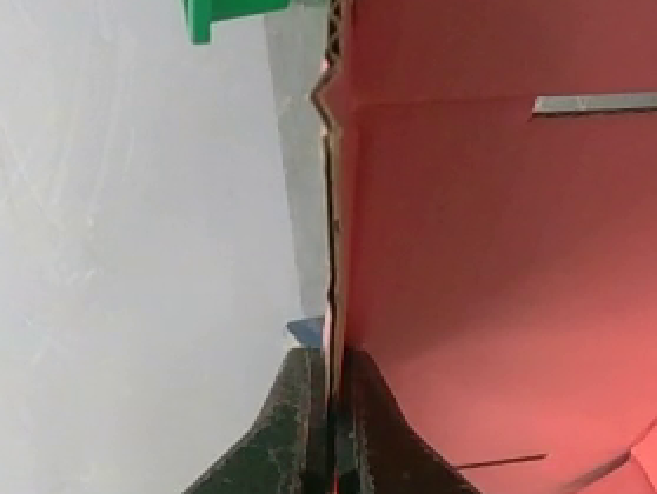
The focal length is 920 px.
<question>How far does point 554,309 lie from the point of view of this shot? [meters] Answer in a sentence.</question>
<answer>The distance from the camera to point 554,309 is 0.153 metres.</answer>
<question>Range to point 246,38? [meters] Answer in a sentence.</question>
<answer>The distance from the camera to point 246,38 comes out to 0.716 metres.</answer>
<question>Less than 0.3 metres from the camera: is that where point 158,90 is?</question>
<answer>no</answer>
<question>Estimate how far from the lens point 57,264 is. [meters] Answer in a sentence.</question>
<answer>By my estimate, point 57,264 is 0.724 metres from the camera.</answer>
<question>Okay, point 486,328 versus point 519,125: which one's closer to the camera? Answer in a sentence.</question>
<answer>Between point 486,328 and point 519,125, the one more in the foreground is point 519,125.</answer>
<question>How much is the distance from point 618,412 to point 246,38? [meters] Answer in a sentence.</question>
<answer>Measured in 3D, the distance from point 618,412 to point 246,38 is 0.572 metres.</answer>
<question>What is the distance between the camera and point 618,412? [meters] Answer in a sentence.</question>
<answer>By my estimate, point 618,412 is 0.194 metres from the camera.</answer>
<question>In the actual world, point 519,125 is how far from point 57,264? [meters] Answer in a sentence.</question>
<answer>A straight line from point 519,125 to point 57,264 would be 0.655 metres long.</answer>
